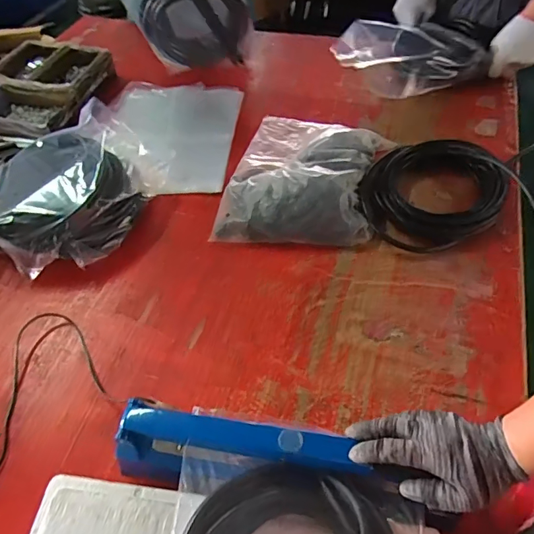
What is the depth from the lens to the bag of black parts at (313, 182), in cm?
87.3
